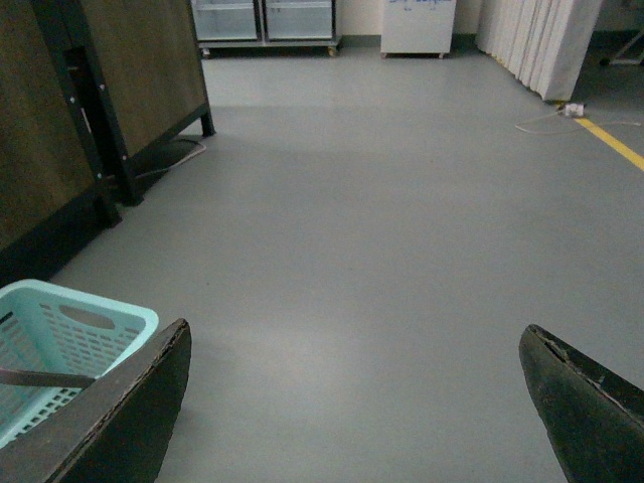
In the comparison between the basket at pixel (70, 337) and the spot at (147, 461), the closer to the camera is the spot at (147, 461).
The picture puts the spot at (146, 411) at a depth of 0.077 metres.
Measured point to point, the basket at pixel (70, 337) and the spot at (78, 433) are 0.678 metres apart.
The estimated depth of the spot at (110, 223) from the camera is 1.139 metres.
